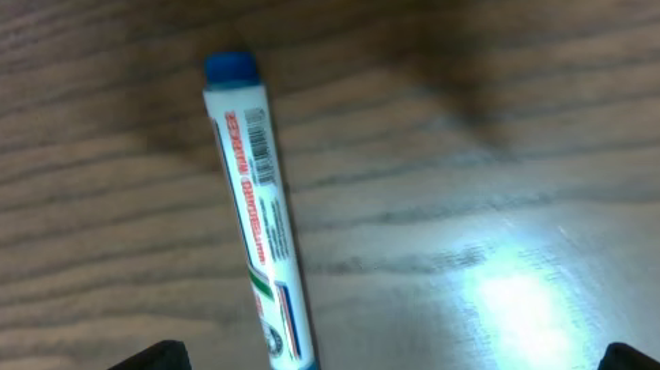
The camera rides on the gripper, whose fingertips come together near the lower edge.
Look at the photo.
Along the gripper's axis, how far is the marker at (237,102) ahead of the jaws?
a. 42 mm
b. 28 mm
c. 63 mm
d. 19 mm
a

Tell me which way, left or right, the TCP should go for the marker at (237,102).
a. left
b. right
a

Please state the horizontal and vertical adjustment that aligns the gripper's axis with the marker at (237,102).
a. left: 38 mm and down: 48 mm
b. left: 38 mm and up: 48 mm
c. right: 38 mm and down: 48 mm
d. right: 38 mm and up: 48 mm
b

